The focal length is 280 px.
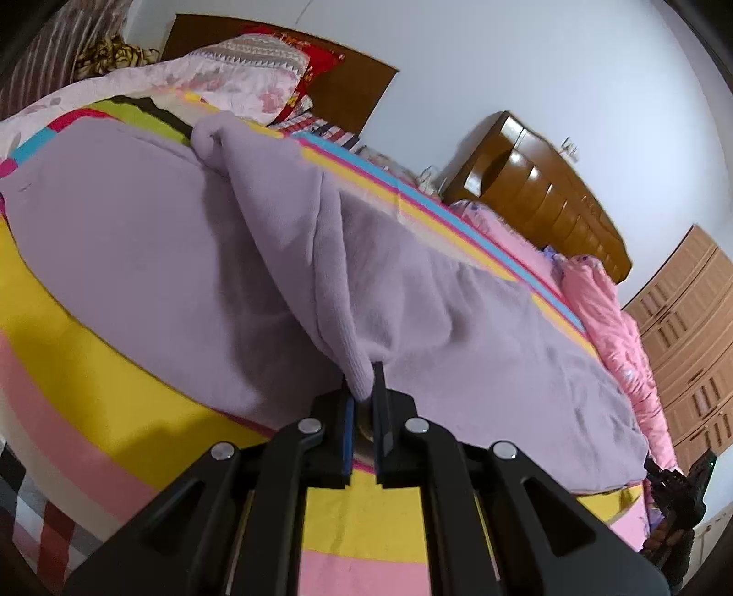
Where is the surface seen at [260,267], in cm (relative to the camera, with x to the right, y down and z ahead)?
(-6.5, -2.2, 16.8)

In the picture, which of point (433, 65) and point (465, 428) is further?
point (433, 65)

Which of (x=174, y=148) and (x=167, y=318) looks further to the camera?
(x=174, y=148)

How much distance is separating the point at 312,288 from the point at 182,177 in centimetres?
16.4

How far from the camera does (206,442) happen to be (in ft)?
0.316

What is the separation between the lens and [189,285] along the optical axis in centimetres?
13.7

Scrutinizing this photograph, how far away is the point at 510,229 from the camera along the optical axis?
139.1 centimetres

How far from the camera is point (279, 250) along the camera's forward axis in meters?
0.151

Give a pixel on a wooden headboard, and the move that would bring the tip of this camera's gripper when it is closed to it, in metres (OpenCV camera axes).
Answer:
[545, 193], offset (1.099, -0.698, 1.242)

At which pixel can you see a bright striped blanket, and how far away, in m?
[362, 518], 0.103 m

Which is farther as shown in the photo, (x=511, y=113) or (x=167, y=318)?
(x=511, y=113)

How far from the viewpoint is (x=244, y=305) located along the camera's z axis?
147mm

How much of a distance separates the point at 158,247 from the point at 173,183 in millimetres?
72

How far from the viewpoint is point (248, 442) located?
0.106 metres

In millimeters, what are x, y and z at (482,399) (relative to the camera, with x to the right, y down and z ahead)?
(88, 72, 191)

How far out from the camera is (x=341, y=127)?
1352mm

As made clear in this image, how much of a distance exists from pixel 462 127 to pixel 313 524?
174.1cm

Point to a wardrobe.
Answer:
(687, 344)

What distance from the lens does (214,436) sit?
0.328 ft

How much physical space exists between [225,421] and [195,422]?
0.55 inches
